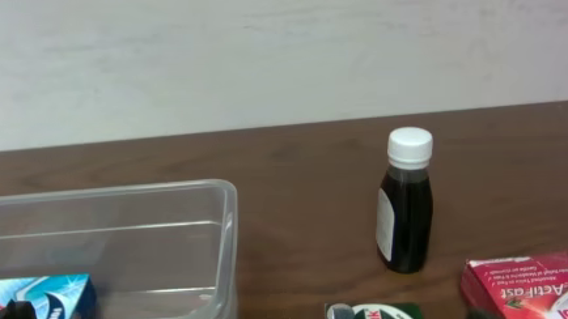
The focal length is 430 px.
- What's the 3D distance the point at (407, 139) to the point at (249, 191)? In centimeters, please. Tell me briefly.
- The point at (407, 139) and the point at (249, 191) sit about 21.5 centimeters from each other.
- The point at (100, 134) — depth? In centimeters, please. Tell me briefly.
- The z-distance from the camera to the point at (100, 134) is 59.8 centimeters.
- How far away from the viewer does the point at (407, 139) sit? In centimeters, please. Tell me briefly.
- The depth of the point at (407, 139) is 29.9 centimeters.
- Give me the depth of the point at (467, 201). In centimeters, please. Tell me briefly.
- Seen from the camera, the point at (467, 201) lies at a depth of 42.8 centimeters.
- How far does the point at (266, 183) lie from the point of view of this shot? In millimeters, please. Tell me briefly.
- The point at (266, 183) has a depth from the camera of 483 millimeters.
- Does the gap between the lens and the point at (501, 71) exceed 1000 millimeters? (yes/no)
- no
